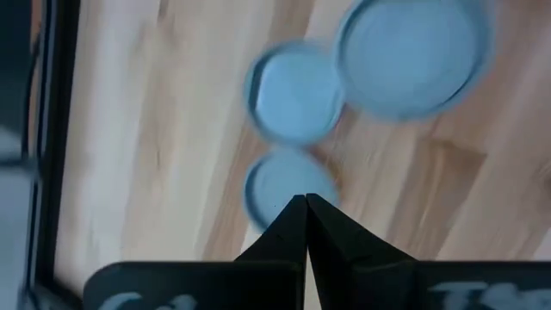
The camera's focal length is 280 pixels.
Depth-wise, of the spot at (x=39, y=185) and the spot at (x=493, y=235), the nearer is the spot at (x=493, y=235).
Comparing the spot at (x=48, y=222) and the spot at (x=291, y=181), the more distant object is the spot at (x=48, y=222).
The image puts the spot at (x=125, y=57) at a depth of 0.252 m.
